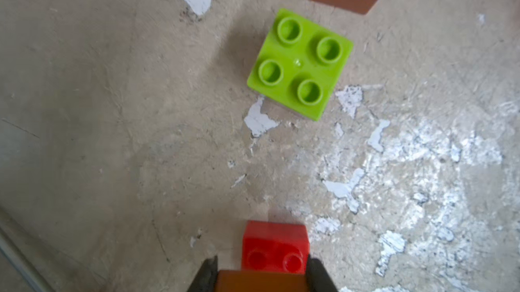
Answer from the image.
The picture puts the red cube located at (275,243) at a depth of 4.8 inches.
For the fingers to line up with the red cube located at (275,243), the hand should shift 0.2 inches right.
